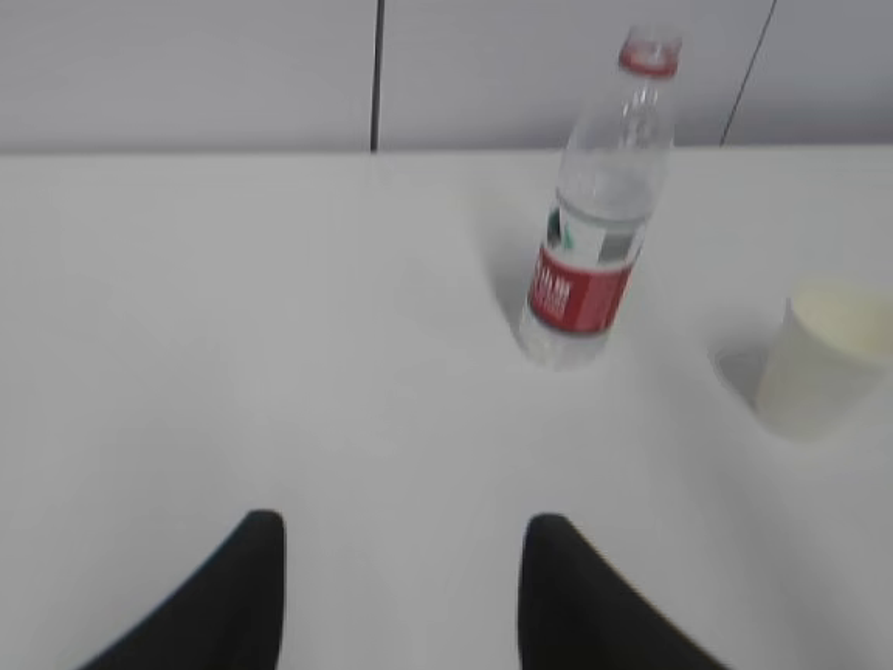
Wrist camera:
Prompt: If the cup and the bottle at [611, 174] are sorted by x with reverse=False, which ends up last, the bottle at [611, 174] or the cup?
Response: the cup

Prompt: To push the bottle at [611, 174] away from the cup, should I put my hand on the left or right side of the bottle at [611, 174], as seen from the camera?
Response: right

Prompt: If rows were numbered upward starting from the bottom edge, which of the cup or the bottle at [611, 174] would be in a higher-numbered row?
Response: the bottle

